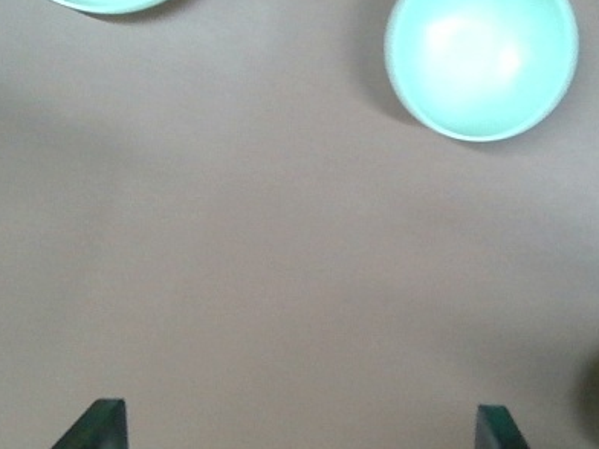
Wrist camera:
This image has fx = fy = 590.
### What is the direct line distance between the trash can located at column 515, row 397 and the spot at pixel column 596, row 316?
This photo doesn't show any trash can.

